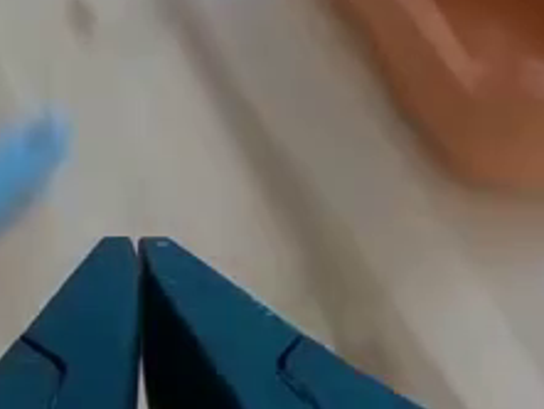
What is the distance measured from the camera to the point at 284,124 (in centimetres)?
32.7

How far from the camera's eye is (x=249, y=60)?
0.337 meters

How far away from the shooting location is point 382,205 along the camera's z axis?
1.052 ft

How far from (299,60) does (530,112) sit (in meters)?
0.099

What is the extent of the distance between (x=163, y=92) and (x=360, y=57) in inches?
3.39

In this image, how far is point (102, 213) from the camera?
11.38 inches

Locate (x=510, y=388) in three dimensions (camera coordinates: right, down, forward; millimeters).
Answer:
(77, 61, 301)

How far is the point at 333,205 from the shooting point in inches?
12.41

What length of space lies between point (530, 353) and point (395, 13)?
0.423ft

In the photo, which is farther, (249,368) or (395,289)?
(395,289)

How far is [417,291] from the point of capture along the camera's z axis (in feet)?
1.011

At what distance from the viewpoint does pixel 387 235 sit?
1.036 ft

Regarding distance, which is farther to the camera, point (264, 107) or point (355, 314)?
point (264, 107)

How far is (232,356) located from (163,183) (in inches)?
9.02

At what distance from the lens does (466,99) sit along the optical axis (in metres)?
0.295

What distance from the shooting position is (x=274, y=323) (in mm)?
84

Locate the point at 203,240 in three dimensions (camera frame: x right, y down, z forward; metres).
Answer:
(-0.025, 0.013, 0.295)

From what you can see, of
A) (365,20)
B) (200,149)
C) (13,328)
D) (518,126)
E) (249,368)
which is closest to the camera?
(249,368)

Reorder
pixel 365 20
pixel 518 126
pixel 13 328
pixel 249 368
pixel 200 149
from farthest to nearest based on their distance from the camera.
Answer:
1. pixel 365 20
2. pixel 200 149
3. pixel 518 126
4. pixel 13 328
5. pixel 249 368

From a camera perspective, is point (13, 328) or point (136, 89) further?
point (136, 89)

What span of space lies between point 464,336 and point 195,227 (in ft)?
0.324

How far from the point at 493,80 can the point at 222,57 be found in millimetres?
107

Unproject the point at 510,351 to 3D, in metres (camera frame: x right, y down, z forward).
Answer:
(0.079, 0.049, 0.307)
